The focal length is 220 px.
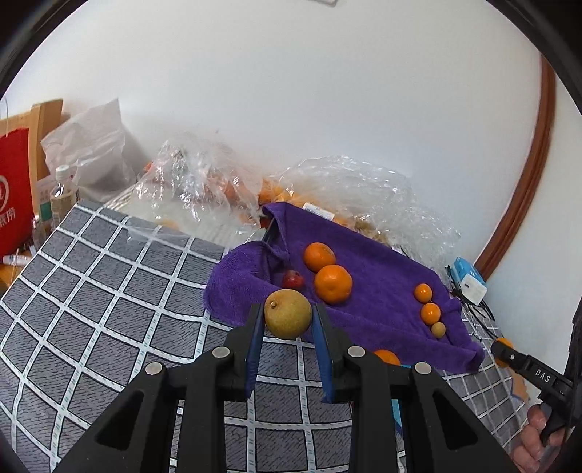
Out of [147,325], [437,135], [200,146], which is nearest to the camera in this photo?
[147,325]

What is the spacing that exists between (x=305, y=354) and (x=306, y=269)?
0.116 metres

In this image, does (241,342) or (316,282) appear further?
(316,282)

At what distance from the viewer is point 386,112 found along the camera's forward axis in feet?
1.245

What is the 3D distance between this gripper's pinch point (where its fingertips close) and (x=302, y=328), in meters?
0.020

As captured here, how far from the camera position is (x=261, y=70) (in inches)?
13.43

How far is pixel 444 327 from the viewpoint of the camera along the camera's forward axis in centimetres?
25.2

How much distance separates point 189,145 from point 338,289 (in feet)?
0.967

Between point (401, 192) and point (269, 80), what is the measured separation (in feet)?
1.227

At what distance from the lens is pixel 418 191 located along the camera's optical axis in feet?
1.543

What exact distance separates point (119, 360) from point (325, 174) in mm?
416

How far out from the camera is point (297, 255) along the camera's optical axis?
296 millimetres

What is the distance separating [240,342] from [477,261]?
32.63 inches

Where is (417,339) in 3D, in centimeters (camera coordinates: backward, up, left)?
(-19.3, -9.0, -13.6)

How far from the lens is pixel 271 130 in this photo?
41.1 centimetres

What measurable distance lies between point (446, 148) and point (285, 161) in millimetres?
407

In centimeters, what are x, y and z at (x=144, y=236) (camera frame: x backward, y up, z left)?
(-20.7, 1.8, 15.5)

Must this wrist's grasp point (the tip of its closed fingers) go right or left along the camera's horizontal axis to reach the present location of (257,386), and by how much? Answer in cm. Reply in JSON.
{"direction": "left", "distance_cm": 2.2}

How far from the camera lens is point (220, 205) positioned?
28.1cm

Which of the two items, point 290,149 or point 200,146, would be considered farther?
point 290,149

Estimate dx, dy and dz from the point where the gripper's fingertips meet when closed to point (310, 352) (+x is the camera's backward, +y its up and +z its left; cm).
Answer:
(-5.7, -5.5, -2.1)

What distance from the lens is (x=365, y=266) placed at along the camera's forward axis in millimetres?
347

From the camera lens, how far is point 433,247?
1.482 ft

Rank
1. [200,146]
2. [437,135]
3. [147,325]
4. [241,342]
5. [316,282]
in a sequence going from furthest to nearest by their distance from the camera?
[437,135] → [200,146] → [316,282] → [147,325] → [241,342]

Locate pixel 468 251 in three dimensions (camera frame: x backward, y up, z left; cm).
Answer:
(-55.6, 0.3, -59.1)

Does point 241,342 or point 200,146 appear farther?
point 200,146

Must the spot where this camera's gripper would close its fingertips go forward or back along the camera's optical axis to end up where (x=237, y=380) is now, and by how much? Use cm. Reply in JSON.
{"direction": "back", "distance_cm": 6.4}
